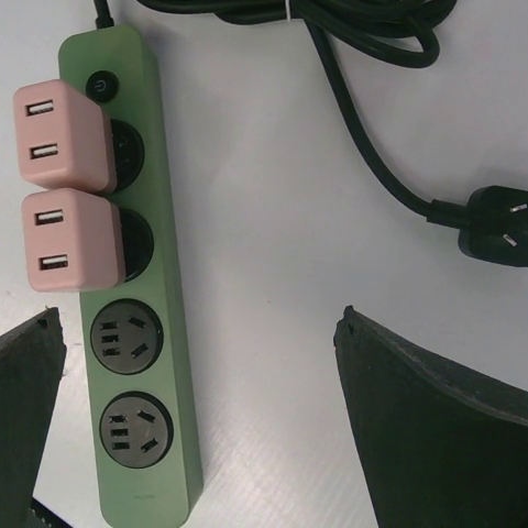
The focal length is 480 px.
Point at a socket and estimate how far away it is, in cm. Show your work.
Pixel: (134, 426)
Opposite edges: (119, 396), (153, 464)
Size in the image = sqrt((153 - 119)**2 + (464 - 396)**2) = 76 px
Real size ~ 3.6 cm
Distance from the camera = focal length * real size / size in the image = 480 * 3.6 / 76 = 22.7 cm
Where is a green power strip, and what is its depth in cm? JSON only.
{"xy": [147, 455], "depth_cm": 22.4}
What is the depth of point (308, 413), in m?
0.240
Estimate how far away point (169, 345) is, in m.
0.227
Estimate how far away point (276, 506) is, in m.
0.242
